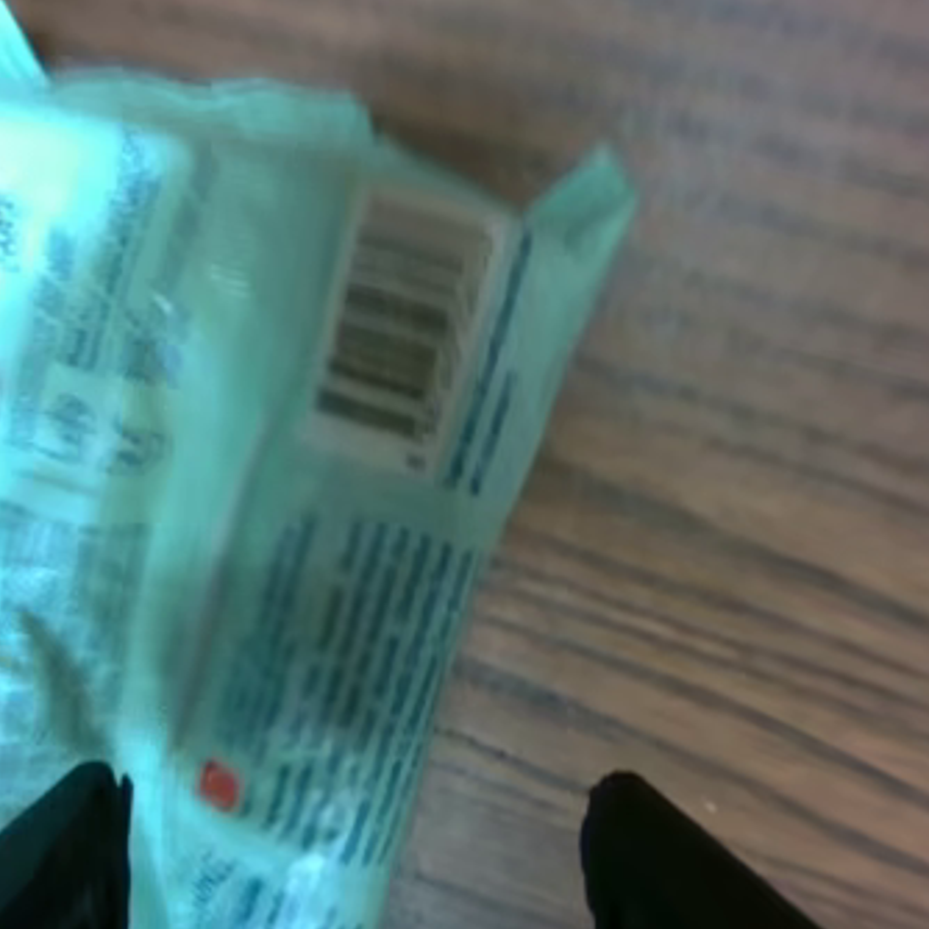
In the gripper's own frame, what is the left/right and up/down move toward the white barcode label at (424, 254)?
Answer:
It's 5 millimetres to the right and 53 millimetres up.
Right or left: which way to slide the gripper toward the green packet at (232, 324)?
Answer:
Looks like left.
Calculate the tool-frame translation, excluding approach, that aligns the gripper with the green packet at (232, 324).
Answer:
The in-plane displacement from the gripper axis to the green packet at (232, 324) amounts to 17 millimetres to the left and 45 millimetres up.
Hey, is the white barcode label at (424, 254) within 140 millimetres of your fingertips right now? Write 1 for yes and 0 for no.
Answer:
1
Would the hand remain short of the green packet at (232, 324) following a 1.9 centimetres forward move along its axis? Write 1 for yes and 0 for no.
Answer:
1
